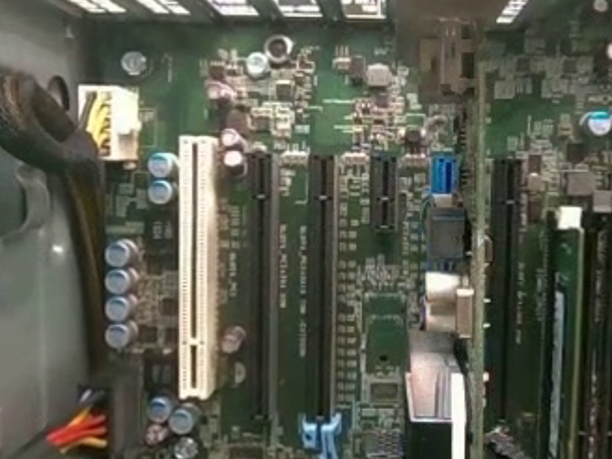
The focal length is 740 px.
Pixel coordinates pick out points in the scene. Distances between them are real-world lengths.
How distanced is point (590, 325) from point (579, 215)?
42mm

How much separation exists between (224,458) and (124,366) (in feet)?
0.153

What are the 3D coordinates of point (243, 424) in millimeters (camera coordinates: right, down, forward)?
(-21, 67, 259)

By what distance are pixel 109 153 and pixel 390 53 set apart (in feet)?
0.316

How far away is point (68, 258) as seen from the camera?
0.827 ft

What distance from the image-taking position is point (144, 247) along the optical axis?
0.847 ft

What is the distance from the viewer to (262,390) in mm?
256

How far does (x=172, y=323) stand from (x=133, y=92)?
79 mm

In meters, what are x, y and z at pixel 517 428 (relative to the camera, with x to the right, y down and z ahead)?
(0.073, 0.068, 0.245)

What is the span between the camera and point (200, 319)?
0.806 feet

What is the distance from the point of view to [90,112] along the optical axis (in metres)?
0.232

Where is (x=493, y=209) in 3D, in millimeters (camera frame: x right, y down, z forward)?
(63, -7, 241)

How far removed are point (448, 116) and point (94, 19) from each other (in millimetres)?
121

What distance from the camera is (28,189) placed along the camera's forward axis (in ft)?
0.707

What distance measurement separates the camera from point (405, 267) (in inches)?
9.81

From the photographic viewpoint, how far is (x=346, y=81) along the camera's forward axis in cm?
24.8

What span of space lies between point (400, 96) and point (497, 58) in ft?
0.115

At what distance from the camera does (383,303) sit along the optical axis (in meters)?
0.251
